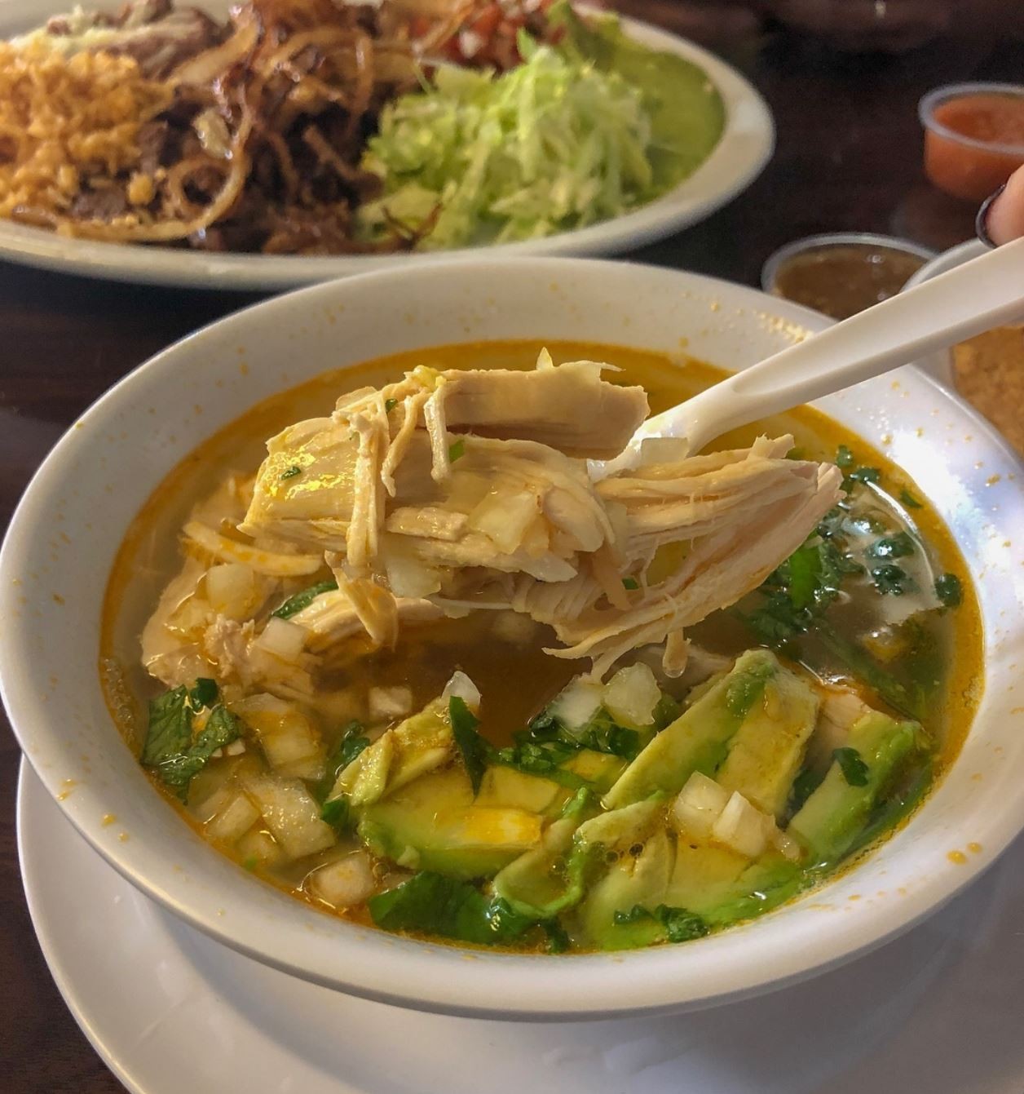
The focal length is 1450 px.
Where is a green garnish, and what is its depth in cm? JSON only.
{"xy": [447, 911], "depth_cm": 26.6}
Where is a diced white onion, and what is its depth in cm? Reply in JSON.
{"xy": [289, 814], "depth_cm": 27.9}
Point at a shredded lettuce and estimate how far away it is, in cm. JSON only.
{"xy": [541, 139], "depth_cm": 46.6}
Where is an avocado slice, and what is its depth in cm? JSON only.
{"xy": [446, 828], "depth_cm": 27.6}
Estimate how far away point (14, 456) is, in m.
0.373
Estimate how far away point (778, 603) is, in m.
0.319
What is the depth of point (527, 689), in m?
0.308
